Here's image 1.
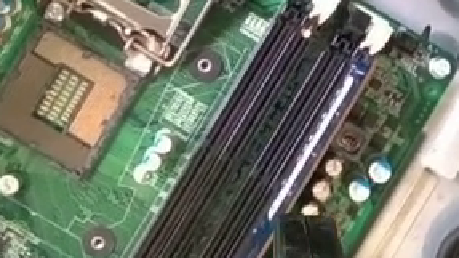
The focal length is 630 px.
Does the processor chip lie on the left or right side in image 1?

left

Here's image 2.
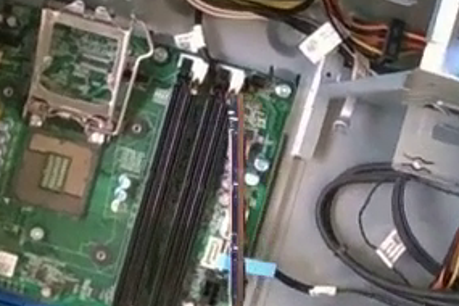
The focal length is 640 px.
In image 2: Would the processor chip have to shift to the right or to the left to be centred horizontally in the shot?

right

